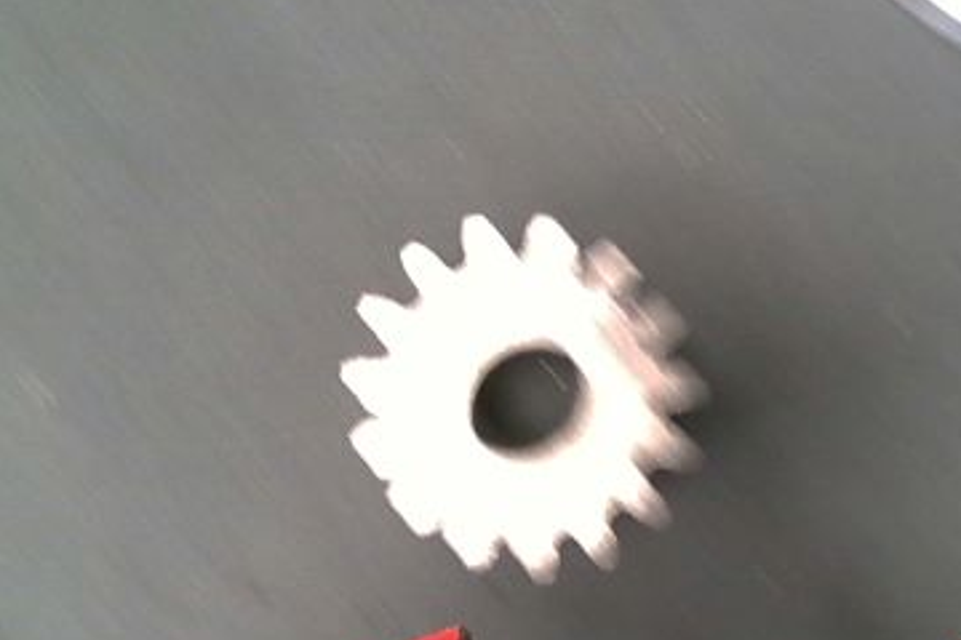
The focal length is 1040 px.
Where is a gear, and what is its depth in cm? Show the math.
Position in the image: (551, 297)
Edge pixels: (404, 248), (616, 512)
Span in pixels = √((616 - 404)² + (512 - 248)²) = 339 px
True span ≈ 4.1 cm
Depth = focal length × true span / span in pixels = 1040 × 4.1 / 339 = 12.6 cm
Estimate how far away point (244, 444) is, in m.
0.143
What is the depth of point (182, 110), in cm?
13.9
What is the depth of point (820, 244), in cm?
14.6
